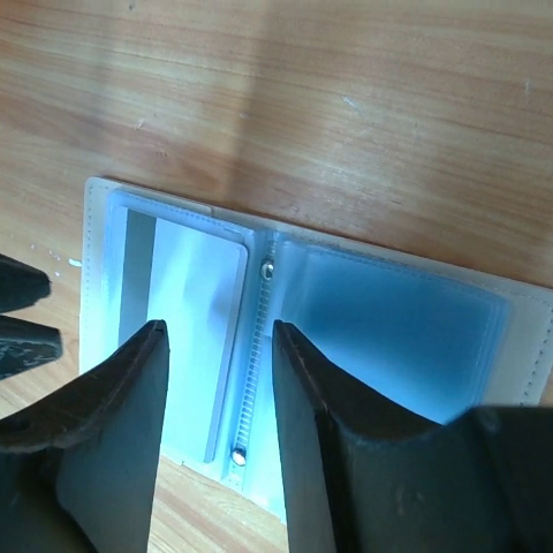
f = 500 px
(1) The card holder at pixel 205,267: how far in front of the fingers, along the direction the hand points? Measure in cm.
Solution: 2.5 centimeters
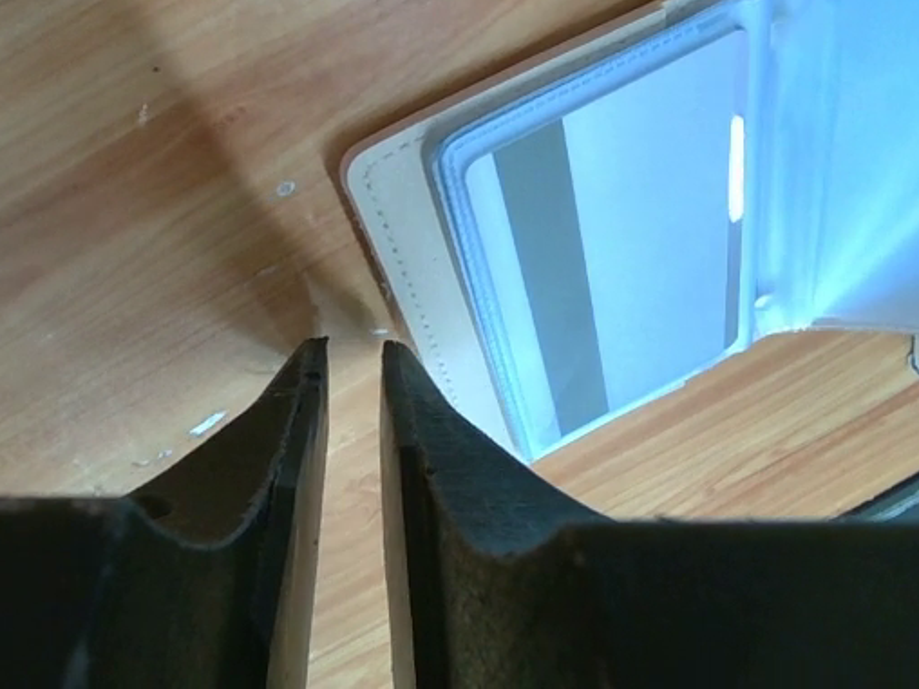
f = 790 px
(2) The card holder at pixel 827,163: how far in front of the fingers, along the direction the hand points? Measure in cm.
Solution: 3.3 centimeters
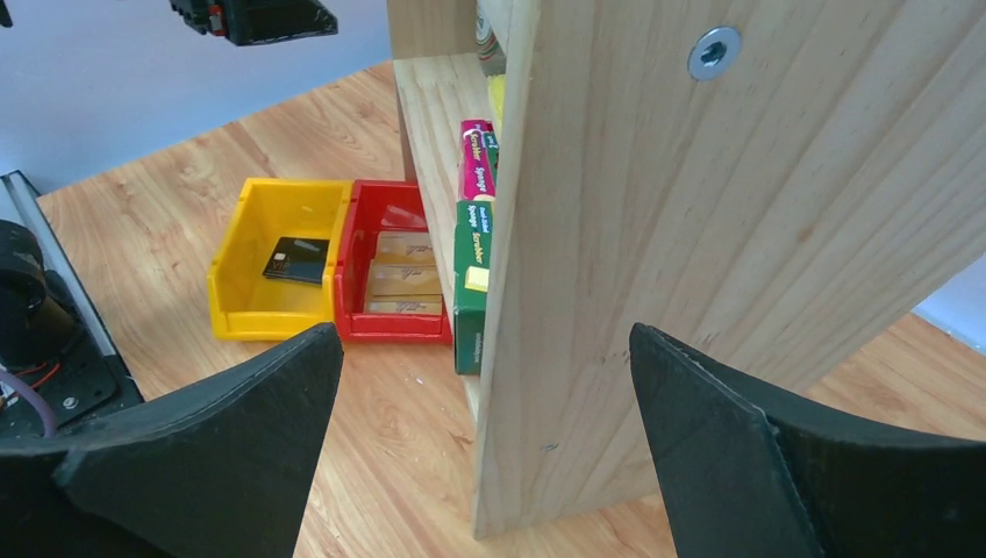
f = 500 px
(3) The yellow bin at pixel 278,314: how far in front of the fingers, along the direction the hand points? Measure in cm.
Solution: 20.2 centimeters
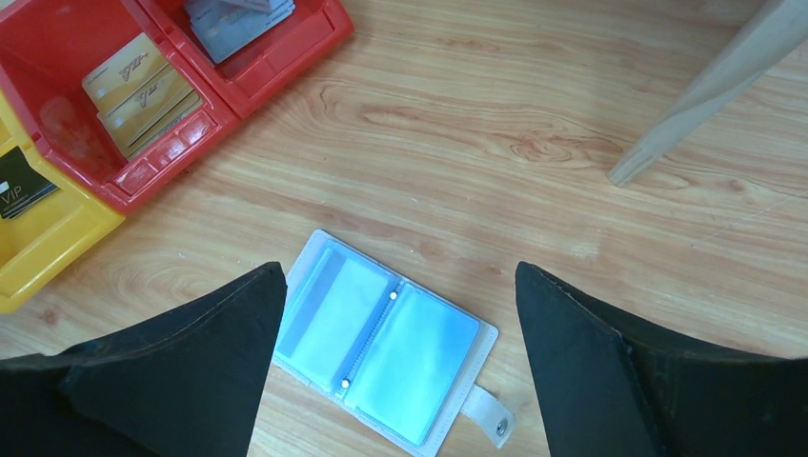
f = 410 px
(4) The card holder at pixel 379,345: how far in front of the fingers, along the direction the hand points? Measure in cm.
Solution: 4.1 centimeters
